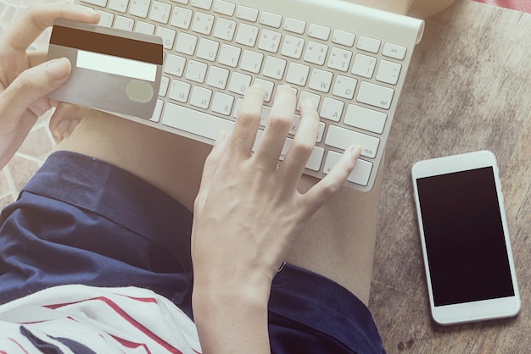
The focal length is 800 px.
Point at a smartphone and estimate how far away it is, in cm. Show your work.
Pixel: (466, 239)
Edges: (452, 156), (477, 320)
Size in the image = sqrt((477 - 452)^2 + (320 - 156)^2) = 166 px
Real size: about 13.6 cm
Distance = focal length * real size / size in the image = 800 * 13.6 / 166 = 65.5 cm
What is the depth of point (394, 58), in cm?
57.2
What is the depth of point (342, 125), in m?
0.579
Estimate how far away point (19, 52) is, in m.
0.623
